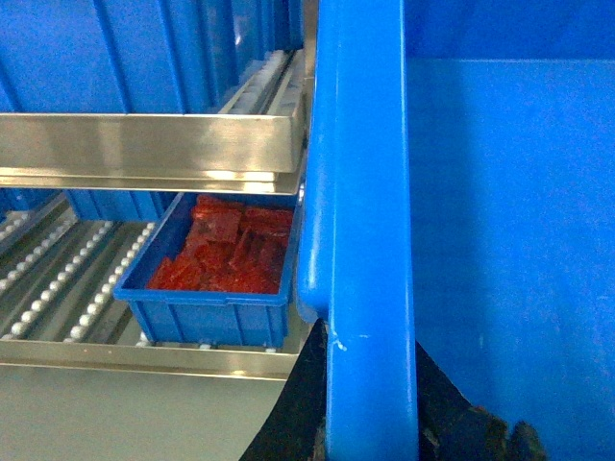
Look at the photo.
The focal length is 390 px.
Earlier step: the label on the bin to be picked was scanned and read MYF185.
Nearer to camera: the spot at pixel [431, 171], or the small bin at [207, 311]? Answer: spot at pixel [431, 171]
How far does the shelf rail at [145, 144] lie from the point of view of this shot in inches? Number only. Answer: 18.0
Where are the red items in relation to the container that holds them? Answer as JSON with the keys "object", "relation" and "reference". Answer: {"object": "red items", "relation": "in", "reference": "blue bin"}
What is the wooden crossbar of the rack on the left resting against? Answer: The crossbar is metal, not wooden.
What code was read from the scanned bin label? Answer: MYF185
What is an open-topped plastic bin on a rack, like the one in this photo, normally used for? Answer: Holding or storing items
